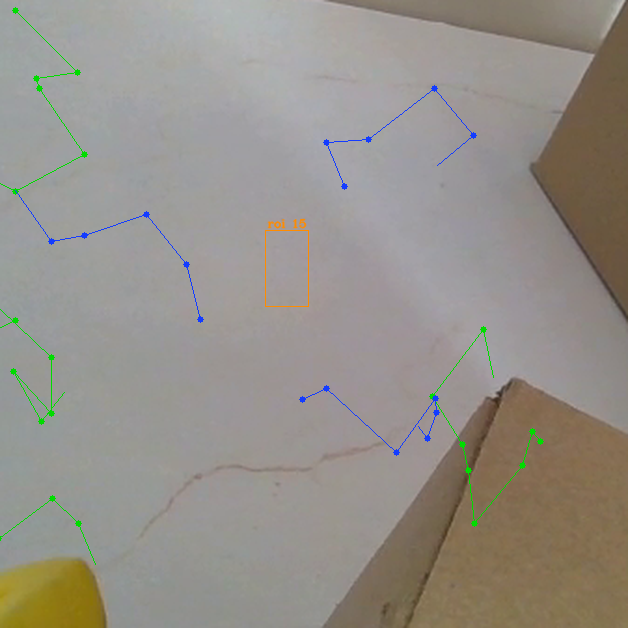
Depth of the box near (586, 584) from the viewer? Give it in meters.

~0.090 m

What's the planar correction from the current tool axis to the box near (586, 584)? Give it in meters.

0.019 m to the right; 0.003 m up

